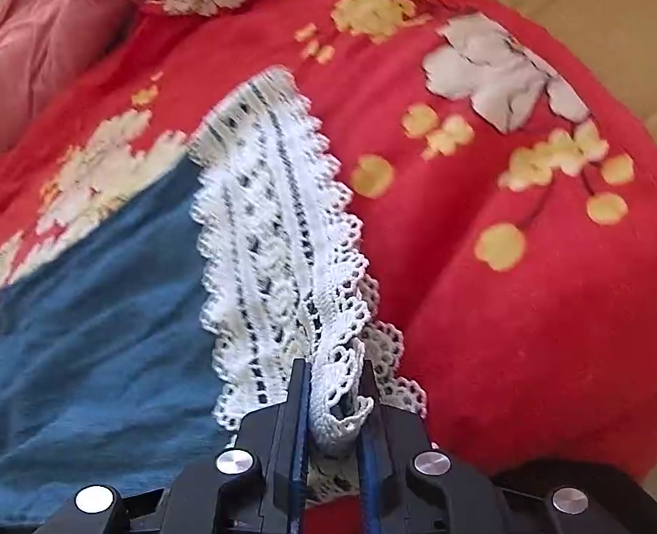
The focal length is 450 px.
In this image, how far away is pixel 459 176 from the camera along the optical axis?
0.159 metres

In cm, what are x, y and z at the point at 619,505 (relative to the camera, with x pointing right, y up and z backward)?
(7.9, -6.5, -9.1)

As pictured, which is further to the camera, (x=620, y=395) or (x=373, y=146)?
(x=373, y=146)

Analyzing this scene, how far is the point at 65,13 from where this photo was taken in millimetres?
508

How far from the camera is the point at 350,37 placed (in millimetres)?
277

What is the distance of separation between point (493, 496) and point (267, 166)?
0.525 ft

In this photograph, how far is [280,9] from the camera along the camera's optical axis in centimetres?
37.1

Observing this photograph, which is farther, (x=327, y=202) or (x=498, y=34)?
(x=498, y=34)

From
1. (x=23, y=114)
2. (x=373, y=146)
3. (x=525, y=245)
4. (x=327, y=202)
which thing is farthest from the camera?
(x=23, y=114)

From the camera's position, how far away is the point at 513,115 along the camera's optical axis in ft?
0.541

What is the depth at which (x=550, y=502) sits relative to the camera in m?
0.064

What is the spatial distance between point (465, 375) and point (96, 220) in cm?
31.8

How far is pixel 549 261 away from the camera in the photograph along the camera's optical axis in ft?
0.390

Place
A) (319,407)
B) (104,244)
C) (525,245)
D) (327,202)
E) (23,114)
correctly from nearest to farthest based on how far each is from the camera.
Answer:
1. (319,407)
2. (525,245)
3. (327,202)
4. (104,244)
5. (23,114)

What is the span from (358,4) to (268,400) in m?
0.291

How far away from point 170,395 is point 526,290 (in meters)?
0.132

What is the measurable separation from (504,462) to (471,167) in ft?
0.339

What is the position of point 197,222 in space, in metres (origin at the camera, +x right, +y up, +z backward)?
(-0.063, 0.021, -0.210)

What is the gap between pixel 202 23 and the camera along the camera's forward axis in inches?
19.00

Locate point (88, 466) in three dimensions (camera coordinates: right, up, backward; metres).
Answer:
(-0.105, -0.087, -0.163)

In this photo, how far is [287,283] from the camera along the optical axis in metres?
0.153

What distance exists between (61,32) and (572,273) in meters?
0.714
